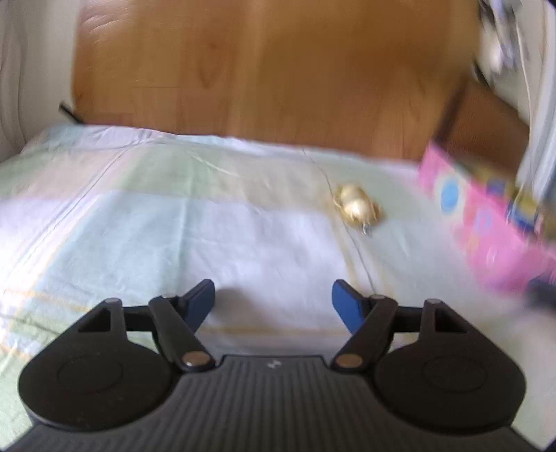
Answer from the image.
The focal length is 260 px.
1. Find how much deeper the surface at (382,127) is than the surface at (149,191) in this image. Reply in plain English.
The surface at (382,127) is more remote from the camera than the surface at (149,191) by 19.0cm.
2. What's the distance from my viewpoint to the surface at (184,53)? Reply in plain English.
The surface at (184,53) is at a depth of 33.5cm.
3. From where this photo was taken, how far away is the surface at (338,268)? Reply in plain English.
The depth of the surface at (338,268) is 19.9cm.
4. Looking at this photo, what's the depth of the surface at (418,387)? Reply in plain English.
The photo places the surface at (418,387) at a depth of 4.6cm.
